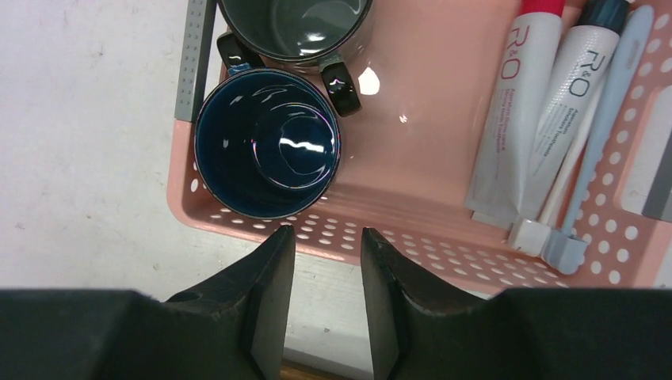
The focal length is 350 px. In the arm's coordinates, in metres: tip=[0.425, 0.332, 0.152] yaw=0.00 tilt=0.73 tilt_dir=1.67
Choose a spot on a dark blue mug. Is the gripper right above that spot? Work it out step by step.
Dark blue mug: at (267, 134)
Going straight down, the gripper lands at: (343, 187)
Gap right in the picture ≈ -0.058 m
Gap up in the picture ≈ 0.043 m
Picture right, in the arm's axes = (cos(yaw), sin(yaw)) = (cos(0.00), sin(0.00)) = (1.000, 0.000)
Picture up, in the arm's axes = (-sin(yaw), cos(yaw)) = (0.000, 1.000)
Move = gap right × picture right + gap up × picture up = -0.058 × (1.000, 0.000) + 0.043 × (0.000, 1.000) = (-0.058, 0.043) m
Target = tip + move = (0.425, 0.332) + (-0.058, 0.043) = (0.367, 0.375) m
Length of the move = √((-0.058)² + 0.043²) = 0.072 m
Lined up (within 0.02 m)? 0.072 ≥ 0.02, so no
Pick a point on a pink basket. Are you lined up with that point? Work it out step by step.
Pink basket: at (425, 67)
Going straight down, the gripper lands at: (343, 187)
Gap right in the picture ≈ 0.064 m
Gap up in the picture ≈ 0.096 m
Picture right, in the arm's axes = (cos(yaw), sin(yaw)) = (cos(0.00), sin(0.00)) = (1.000, 0.000)
Picture up, in the arm's axes = (-sin(yaw), cos(yaw)) = (0.000, 1.000)
Move = gap right × picture right + gap up × picture up = 0.064 × (1.000, 0.000) + 0.096 × (0.000, 1.000) = (0.064, 0.096) m
Target = tip + move = (0.425, 0.332) + (0.064, 0.096) = (0.489, 0.428) m
Length of the move = √(0.064² + 0.096²) = 0.115 m
Lined up (within 0.02 m)? 0.115 ≥ 0.02, so no
